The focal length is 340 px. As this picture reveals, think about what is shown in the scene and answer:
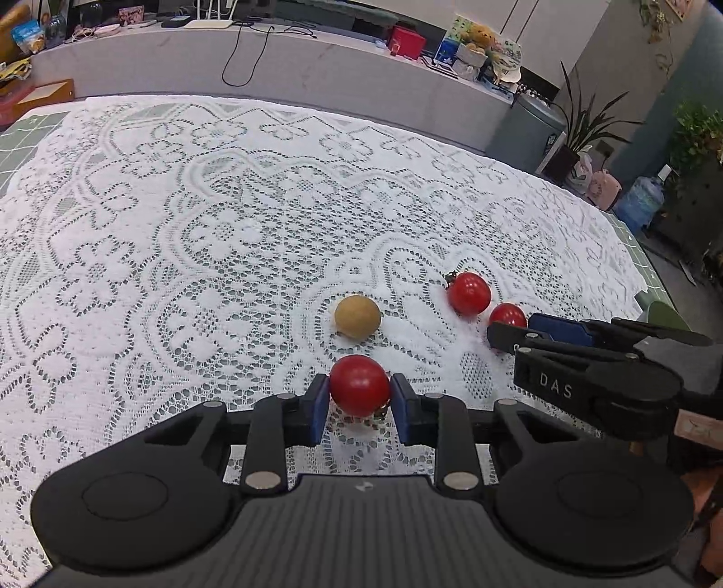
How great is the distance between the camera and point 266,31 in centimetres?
98.1

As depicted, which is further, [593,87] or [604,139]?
[604,139]

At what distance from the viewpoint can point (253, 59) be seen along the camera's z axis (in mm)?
1060

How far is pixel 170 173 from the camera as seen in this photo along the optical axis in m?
0.247

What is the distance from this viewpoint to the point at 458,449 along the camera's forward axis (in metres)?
0.072

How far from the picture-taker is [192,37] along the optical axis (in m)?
0.915

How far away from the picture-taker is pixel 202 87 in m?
1.114

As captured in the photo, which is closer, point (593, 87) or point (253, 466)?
point (253, 466)

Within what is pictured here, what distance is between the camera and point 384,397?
0.149m

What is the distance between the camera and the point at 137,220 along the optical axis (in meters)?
0.210

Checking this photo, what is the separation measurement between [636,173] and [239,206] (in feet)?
9.166

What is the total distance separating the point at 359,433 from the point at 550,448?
127 millimetres

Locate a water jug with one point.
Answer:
(640,199)

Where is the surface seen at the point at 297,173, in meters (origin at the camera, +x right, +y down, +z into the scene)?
(-0.061, -0.119, 0.292)

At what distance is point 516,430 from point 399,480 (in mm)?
36

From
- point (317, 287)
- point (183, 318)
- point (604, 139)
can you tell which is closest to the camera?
point (183, 318)

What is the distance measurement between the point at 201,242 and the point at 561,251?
39.0 cm

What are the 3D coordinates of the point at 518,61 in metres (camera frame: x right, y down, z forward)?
(0.786, -1.216, 1.247)
